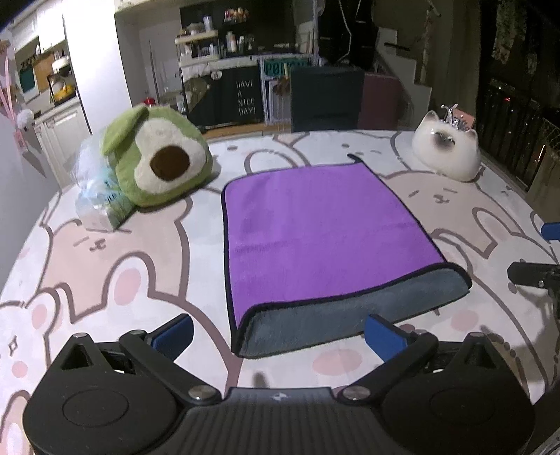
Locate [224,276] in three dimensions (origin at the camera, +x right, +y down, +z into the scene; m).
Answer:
(-0.067, 0.026, 0.315)

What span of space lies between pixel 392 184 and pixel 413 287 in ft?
0.811

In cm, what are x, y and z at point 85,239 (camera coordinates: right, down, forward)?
(-35.0, -3.0, 37.7)

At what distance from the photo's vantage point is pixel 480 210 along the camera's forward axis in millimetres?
393

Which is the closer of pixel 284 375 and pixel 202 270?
pixel 284 375

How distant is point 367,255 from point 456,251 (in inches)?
5.97

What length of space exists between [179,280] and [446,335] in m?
0.330

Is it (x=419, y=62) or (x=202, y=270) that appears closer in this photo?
(x=202, y=270)

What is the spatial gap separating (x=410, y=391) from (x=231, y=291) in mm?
255

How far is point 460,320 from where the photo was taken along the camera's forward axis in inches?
10.01

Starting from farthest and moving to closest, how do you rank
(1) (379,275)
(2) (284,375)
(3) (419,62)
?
(3) (419,62) > (1) (379,275) > (2) (284,375)

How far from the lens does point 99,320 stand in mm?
271

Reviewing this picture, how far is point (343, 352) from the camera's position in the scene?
24.4cm

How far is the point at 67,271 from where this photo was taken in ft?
1.076

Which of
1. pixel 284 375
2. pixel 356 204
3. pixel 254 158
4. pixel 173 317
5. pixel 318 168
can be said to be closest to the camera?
pixel 284 375

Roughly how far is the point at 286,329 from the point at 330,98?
1188 millimetres

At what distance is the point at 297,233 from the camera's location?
0.355m

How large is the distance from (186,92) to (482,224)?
82.16 inches

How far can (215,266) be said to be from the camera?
0.326 m

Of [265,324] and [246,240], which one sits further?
[246,240]

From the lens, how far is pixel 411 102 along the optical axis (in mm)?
1886

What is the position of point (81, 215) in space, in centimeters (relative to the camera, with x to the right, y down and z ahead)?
(-35.0, -7.0, 36.2)

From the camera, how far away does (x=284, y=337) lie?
244mm
